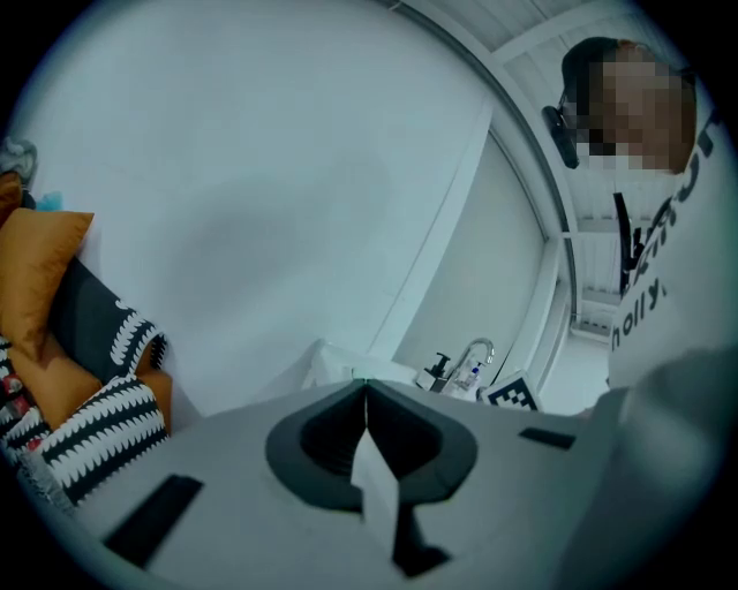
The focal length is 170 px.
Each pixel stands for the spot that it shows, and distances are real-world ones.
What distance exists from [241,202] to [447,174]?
67.2 cm

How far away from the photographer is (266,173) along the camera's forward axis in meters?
0.34

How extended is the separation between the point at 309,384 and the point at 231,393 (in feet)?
0.78

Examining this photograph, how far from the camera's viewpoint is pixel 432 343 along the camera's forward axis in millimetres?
866

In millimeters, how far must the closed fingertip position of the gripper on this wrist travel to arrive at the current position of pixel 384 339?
428

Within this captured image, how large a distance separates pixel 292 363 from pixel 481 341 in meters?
0.62

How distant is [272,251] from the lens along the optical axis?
37.7 centimetres

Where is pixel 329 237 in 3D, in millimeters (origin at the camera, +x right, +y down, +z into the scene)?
(-98, -144, 423)

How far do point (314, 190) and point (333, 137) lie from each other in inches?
7.00

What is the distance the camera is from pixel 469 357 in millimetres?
638

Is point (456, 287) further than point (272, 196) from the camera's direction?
Yes

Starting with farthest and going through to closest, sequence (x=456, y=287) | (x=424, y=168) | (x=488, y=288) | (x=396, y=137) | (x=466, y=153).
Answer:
(x=488, y=288), (x=456, y=287), (x=466, y=153), (x=424, y=168), (x=396, y=137)

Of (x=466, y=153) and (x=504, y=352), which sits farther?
(x=504, y=352)

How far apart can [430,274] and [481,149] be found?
0.73 meters

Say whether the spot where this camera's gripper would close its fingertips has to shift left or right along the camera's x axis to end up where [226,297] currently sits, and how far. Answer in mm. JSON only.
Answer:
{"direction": "left", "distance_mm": 344}

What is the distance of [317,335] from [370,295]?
0.598ft

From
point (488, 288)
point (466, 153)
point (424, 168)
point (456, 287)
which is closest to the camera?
point (424, 168)

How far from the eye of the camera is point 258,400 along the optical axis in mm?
404

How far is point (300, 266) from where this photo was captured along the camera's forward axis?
1.334ft

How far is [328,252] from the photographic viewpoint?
42.7cm

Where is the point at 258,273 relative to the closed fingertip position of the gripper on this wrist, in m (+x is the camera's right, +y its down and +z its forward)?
(-0.266, -0.104, 0.261)

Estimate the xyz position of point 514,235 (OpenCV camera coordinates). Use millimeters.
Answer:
(1140, -462, 1081)

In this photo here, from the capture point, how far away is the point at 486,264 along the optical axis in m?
0.96

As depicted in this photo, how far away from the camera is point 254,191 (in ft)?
1.10

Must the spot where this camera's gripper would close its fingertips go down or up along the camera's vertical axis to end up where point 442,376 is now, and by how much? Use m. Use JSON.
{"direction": "down", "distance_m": 0.223}

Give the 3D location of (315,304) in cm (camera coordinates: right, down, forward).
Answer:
(-13.5, 2.5, 43.4)

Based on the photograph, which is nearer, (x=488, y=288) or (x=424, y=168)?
(x=424, y=168)
